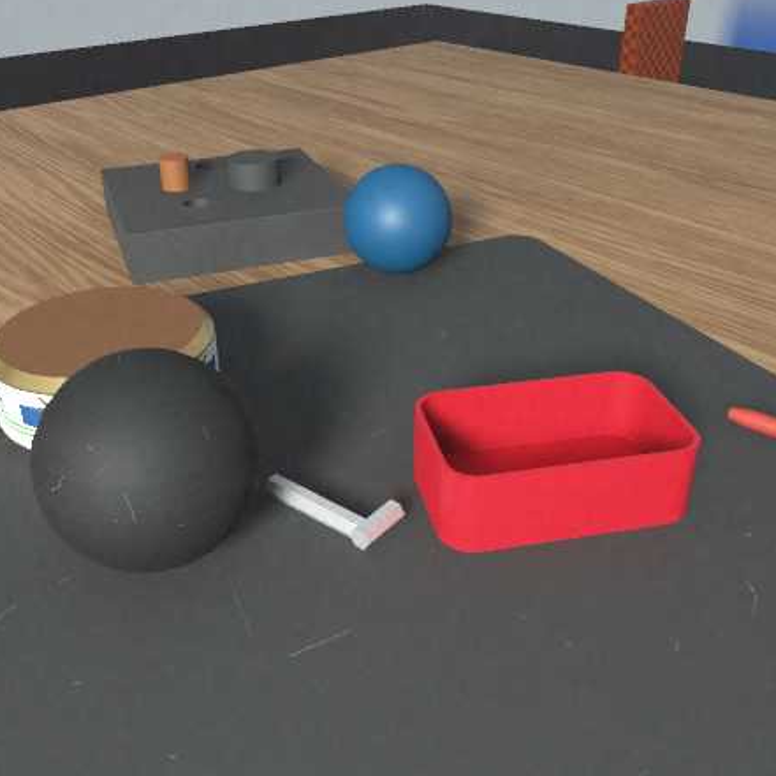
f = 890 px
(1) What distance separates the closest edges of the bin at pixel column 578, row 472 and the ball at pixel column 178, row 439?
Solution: Roughly 5.3 cm.
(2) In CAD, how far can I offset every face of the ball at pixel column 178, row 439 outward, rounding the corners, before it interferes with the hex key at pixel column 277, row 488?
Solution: Roughly 1.5 cm.
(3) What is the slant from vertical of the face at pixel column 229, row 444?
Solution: Roughly 26 degrees.
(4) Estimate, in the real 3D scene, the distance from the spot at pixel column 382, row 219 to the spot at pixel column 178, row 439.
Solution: Roughly 22.4 cm.
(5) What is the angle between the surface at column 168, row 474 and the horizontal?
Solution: Roughly 63 degrees.
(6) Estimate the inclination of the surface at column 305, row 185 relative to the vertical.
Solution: Roughly 90 degrees.
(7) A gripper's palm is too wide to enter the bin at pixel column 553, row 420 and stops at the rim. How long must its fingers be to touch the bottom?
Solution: Roughly 2.6 cm.
